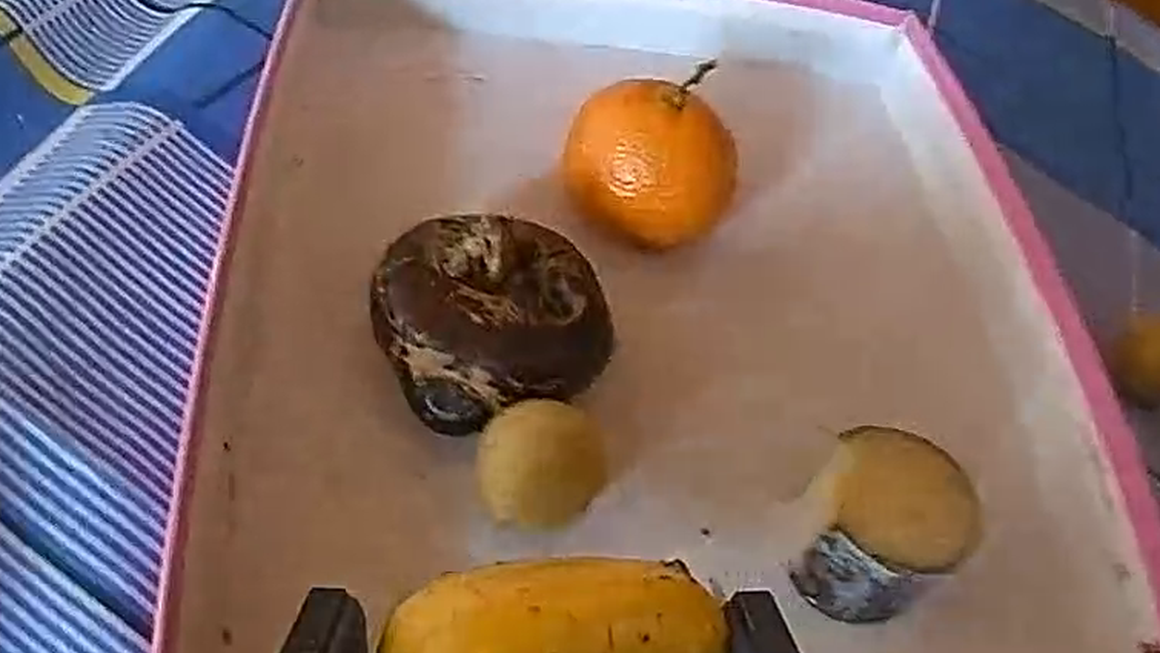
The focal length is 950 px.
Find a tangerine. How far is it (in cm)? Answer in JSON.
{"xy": [649, 163], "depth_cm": 20.7}
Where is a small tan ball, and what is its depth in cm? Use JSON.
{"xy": [541, 463], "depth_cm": 16.7}
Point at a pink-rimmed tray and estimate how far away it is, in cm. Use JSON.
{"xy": [1020, 240], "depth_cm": 21.7}
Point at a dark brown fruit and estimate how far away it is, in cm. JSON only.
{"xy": [490, 317], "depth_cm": 17.7}
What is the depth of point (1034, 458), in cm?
20.7
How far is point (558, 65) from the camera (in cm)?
26.9
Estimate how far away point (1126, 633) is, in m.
0.169
